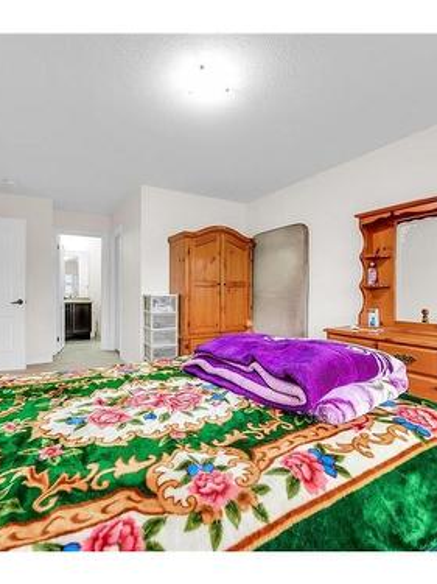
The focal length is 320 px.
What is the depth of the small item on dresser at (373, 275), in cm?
288.1
